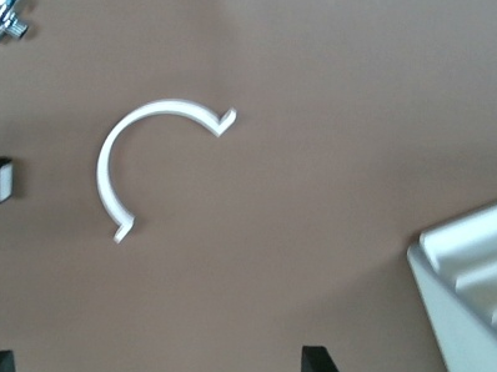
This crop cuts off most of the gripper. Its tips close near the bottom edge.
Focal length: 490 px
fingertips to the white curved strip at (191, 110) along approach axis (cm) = 38.3
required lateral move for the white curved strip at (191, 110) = right
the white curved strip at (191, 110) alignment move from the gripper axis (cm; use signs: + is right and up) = 1.0, 10.1
